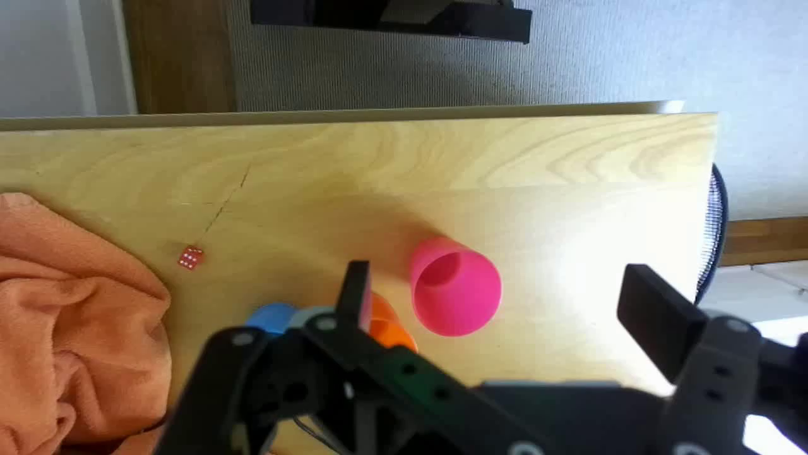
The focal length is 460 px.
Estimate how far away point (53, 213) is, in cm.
39.0
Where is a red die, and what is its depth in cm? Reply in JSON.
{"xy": [192, 258], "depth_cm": 41.0}
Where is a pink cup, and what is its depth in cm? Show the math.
Location: (456, 282)
Edges: (456, 242), (456, 335)
Size in the image = 335 - 242 = 93 px
Real size ≈ 8.9 cm
Depth = focal length × real size / size in the image = 460 × 8.9 / 93 = 44.0 cm
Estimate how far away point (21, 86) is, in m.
0.751
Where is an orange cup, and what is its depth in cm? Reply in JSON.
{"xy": [388, 332], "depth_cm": 38.6}
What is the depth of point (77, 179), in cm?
39.5
